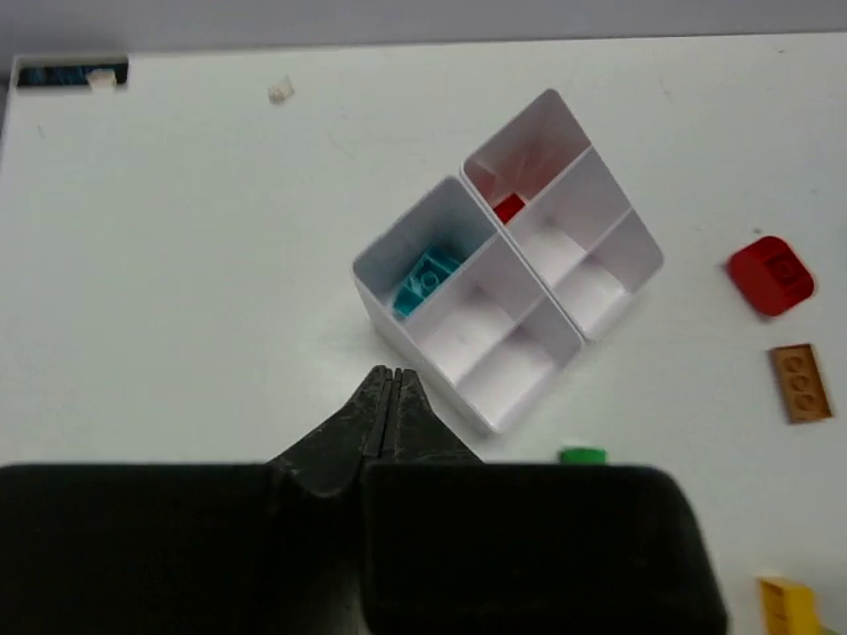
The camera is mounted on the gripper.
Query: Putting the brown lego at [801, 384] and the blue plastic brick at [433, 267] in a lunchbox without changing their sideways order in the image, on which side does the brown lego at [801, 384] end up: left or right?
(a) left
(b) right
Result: b
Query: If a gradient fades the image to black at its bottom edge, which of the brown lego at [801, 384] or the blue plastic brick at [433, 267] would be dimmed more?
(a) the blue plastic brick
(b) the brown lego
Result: b
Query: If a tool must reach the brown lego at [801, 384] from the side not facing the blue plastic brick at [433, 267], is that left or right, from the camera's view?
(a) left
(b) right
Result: b
